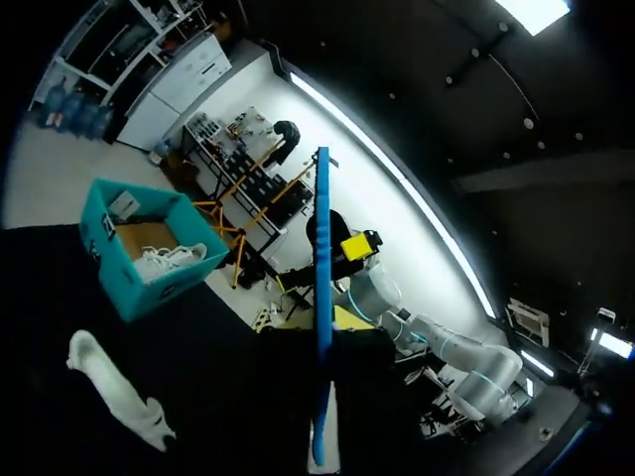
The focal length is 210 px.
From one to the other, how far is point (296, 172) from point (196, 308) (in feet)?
9.16

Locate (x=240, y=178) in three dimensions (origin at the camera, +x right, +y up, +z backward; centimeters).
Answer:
(-108.4, 71.8, -255.6)

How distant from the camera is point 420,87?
6.973 feet

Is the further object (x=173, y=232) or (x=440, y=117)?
(x=440, y=117)

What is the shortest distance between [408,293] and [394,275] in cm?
45.2

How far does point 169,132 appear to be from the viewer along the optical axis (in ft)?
7.46

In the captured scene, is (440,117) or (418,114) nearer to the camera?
(440,117)

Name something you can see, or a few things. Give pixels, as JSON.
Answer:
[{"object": "shoe", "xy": [115, 392]}, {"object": "teal shoebox", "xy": [139, 264]}, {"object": "insole", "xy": [322, 297]}]

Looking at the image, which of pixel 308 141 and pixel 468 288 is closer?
pixel 308 141

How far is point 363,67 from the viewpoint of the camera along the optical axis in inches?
98.83

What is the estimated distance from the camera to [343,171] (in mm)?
3071

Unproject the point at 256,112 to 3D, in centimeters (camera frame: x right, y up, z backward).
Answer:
(-110.9, 202.7, -296.4)

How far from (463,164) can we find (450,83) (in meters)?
1.40

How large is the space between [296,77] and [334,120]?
969 millimetres

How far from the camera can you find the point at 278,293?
296.2cm

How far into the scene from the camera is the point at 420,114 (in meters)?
2.56

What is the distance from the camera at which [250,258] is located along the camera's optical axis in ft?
9.41

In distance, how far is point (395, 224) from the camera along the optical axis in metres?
3.15
